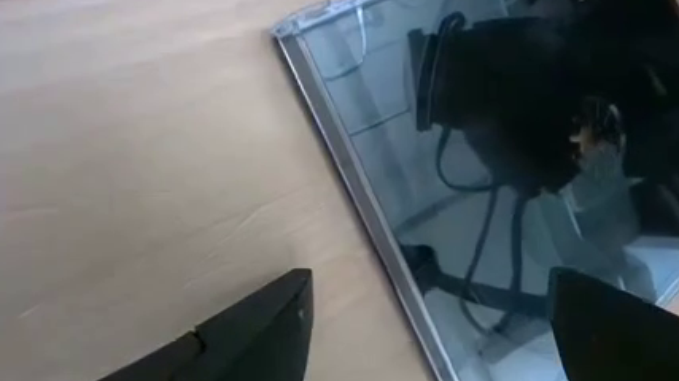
Looking through the camera, the case seen at (x=522, y=116) is about 5.9 inches away.
Looking through the camera, the surface at (x=86, y=297) is about 3.7 inches away.
Looking through the camera, the surface at (x=501, y=76) is about 5.7 inches away.
